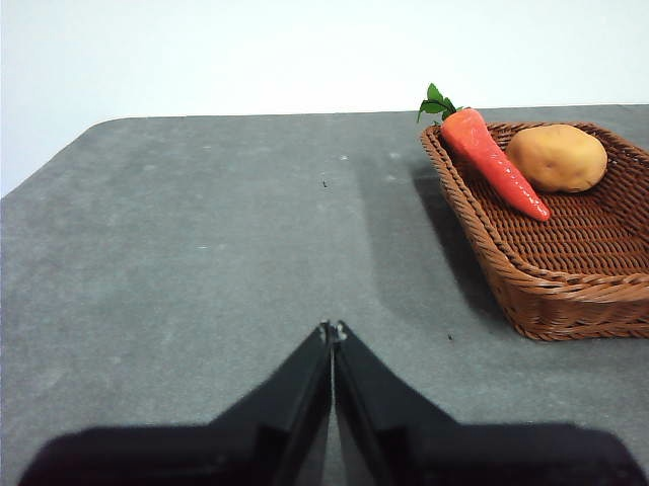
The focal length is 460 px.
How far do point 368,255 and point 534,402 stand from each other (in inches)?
6.74

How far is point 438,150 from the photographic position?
16.87 inches

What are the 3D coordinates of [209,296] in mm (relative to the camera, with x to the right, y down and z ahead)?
(-91, 39, 342)

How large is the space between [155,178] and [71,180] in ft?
0.307

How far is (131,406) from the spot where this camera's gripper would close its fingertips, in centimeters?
18.2

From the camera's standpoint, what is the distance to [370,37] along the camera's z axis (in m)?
0.695

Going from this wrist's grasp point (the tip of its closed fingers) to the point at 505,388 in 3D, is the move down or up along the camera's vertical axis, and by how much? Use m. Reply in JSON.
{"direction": "down", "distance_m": 0.058}

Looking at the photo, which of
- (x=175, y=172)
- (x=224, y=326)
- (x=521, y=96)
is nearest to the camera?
(x=224, y=326)

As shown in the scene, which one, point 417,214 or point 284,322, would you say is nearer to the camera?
point 284,322

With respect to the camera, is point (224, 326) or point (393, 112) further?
point (393, 112)

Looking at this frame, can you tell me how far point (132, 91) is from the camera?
27.93 inches

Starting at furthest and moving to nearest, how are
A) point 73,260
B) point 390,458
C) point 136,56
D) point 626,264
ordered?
1. point 136,56
2. point 73,260
3. point 626,264
4. point 390,458

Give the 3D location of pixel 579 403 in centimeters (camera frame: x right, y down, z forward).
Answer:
(13.9, 9.0, 26.0)

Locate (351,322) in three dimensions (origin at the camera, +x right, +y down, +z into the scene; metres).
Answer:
(0.013, 0.055, 0.318)

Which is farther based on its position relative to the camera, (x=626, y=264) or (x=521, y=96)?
(x=521, y=96)

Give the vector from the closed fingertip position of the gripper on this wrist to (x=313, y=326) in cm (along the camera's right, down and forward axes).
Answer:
(-1.3, 3.0, 18.2)

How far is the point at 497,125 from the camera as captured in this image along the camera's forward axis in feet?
1.593

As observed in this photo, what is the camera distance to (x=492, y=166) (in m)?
0.424

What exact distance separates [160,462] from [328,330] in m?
0.074

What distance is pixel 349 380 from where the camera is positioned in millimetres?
95

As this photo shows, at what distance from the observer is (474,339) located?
11.94 inches

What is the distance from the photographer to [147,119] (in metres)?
0.722

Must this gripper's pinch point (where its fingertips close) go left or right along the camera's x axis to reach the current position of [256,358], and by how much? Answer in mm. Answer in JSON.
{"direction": "left", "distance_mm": 48}

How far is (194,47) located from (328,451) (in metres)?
0.630

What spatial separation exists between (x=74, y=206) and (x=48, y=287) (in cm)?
14.0

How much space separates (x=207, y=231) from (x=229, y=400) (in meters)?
0.197

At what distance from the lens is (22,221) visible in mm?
438
